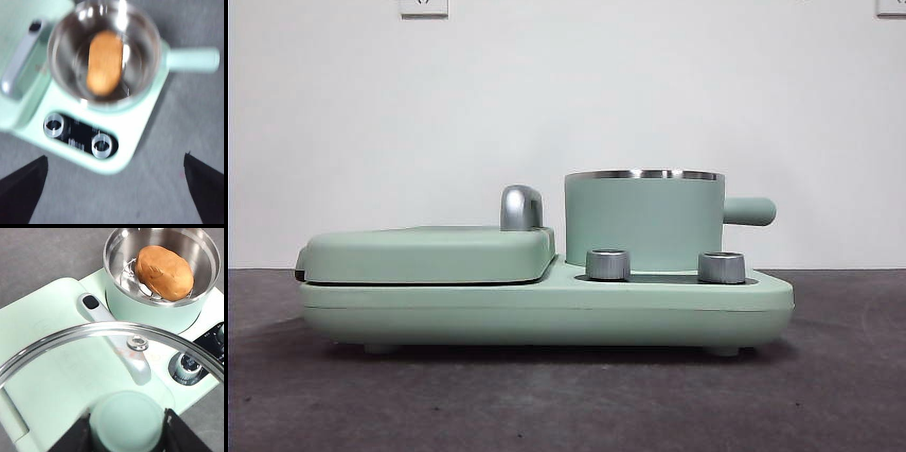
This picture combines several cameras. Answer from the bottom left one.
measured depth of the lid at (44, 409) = 35.5 cm
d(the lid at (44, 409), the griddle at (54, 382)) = 3.4 cm
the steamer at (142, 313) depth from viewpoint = 39.0 cm
